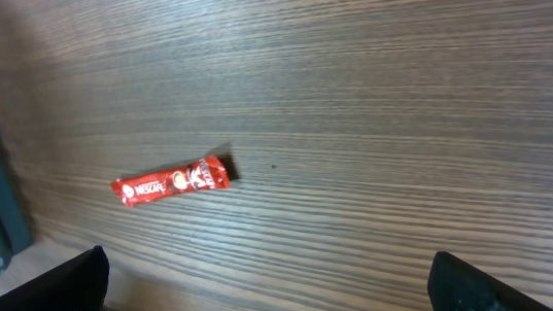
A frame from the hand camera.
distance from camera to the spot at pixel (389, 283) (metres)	0.266
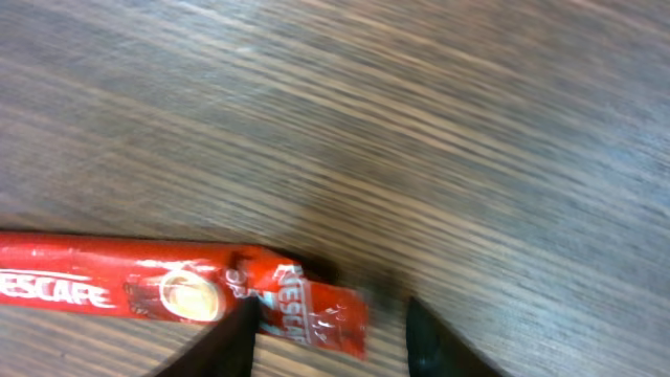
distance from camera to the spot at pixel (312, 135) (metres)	0.079
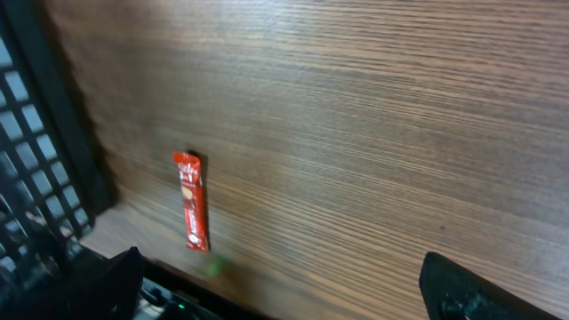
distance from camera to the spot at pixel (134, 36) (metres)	0.272
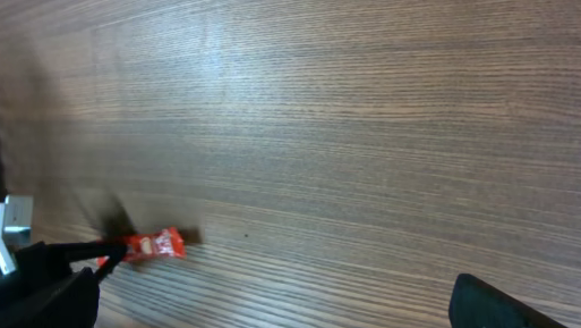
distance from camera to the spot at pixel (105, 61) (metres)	0.397
